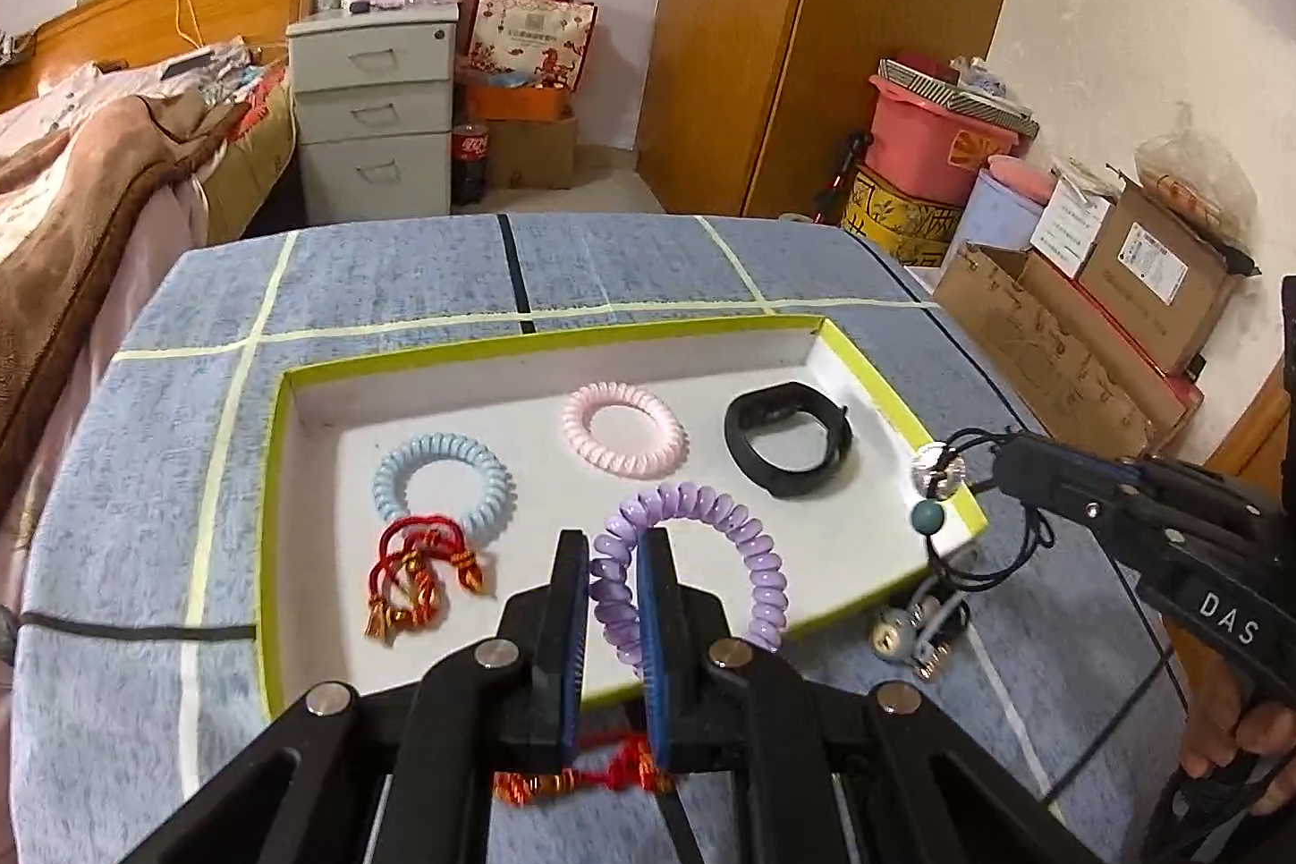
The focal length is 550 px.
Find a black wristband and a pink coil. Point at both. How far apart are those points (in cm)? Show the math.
Black wristband: at (775, 403), depth ~ 25.4 cm
Pink coil: at (590, 399), depth ~ 25.1 cm
Offset across the image ~ 8.7 cm
Depth offset = 25.4 - 25.1 = 0.3 cm
Distance = sqrt(offset across the image**2 + depth offset**2) = sqrt(8.7**2 + 0.3**2) = 8.7 cm
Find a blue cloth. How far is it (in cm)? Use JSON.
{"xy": [427, 278], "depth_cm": 31.3}
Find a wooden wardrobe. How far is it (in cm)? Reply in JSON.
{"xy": [789, 24], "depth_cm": 81.9}
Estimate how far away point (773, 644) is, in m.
0.121
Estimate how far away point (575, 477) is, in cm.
22.5
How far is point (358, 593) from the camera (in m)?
0.173
